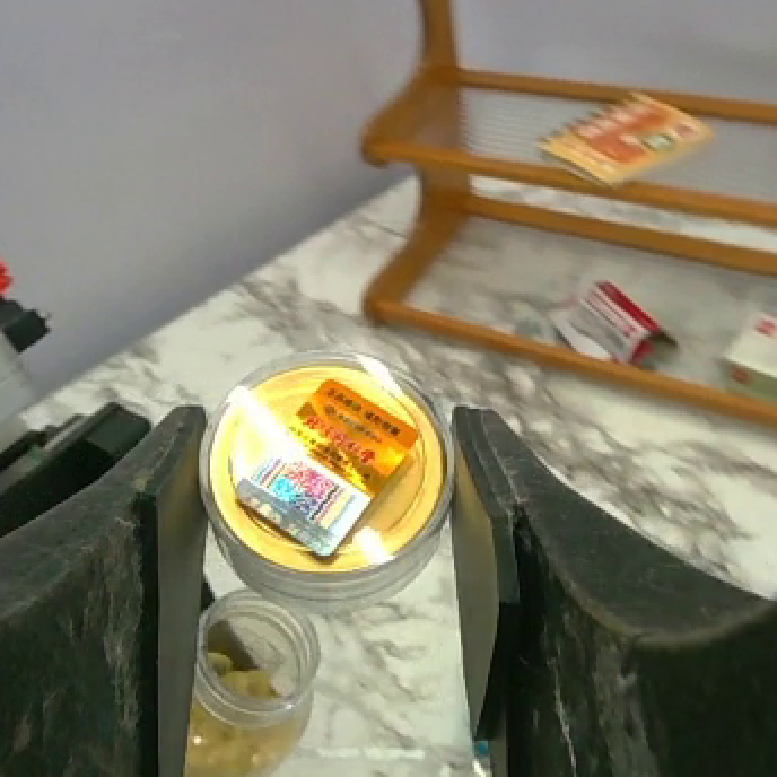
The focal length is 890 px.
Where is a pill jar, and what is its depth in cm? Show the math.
Pixel: (358, 403)
Opposite edges: (326, 351), (326, 610)
Size in pixels = 610 − 351 = 259 px
Real size ≈ 4.1 cm
Depth = focal length × real size / size in pixels = 890 × 4.1 / 259 = 14.1 cm
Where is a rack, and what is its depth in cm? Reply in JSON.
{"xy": [418, 129], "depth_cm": 72.0}
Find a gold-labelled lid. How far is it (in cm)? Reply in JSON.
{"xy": [247, 430], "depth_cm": 13.8}
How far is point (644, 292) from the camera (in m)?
0.751
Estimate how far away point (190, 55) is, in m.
0.783
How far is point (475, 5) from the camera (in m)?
0.972
